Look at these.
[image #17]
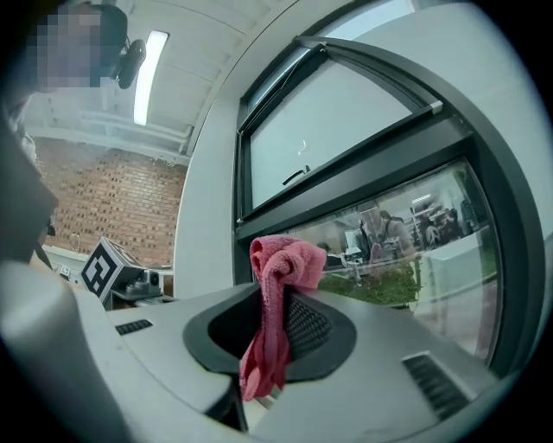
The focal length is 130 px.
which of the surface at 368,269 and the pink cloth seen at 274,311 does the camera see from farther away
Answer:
the surface at 368,269
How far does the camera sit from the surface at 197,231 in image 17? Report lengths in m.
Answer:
approx. 0.561 m
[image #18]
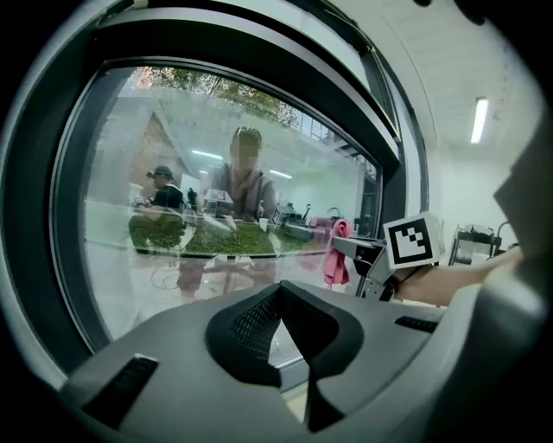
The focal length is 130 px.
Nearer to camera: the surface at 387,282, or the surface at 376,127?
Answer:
the surface at 387,282
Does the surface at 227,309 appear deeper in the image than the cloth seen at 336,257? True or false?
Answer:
false
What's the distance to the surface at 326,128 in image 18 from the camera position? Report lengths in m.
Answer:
approx. 0.303 m
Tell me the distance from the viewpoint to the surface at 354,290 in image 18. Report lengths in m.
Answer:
approx. 0.470 m
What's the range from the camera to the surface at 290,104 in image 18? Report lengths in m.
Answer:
approx. 0.239 m
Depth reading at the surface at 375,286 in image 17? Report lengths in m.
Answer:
approx. 0.293 m
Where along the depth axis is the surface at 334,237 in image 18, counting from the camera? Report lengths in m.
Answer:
approx. 0.258 m
